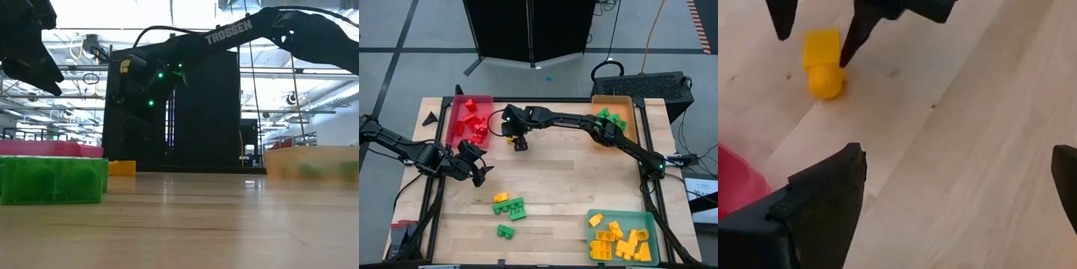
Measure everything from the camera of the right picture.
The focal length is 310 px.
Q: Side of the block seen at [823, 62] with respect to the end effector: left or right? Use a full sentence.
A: The block seen at [823, 62] is positioned to the gripper's left.
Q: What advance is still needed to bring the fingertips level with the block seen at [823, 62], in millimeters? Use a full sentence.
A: Along the tool axis, the block seen at [823, 62] sits beyond the tool tip by 169 mm.
